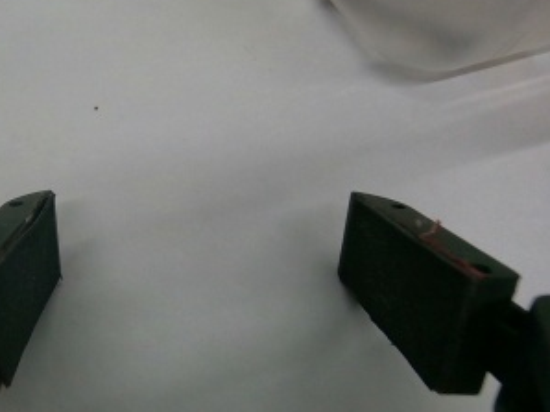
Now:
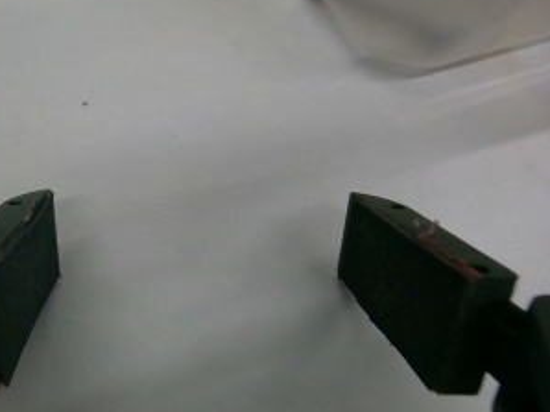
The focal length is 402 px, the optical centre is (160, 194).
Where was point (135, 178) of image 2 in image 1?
[146, 189]
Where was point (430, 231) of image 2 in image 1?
on the gripper
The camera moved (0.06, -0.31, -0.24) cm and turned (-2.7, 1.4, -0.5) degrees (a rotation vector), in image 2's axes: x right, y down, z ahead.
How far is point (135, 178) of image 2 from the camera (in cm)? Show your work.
Match in image 1: (146, 189)
Lens distortion: small
Without the rotation = (146, 189) rotated by (2.7, -1.4, 0.5) degrees = (136, 170)
Disparity in y = 170 - 178 = -8 px, too small to triangulate
Depth by eye ≈ 15.9 cm
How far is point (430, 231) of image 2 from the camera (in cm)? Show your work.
Match in image 1: it moves with the camera, so can't triangulate
Depth by eye ≈ 9.0 cm
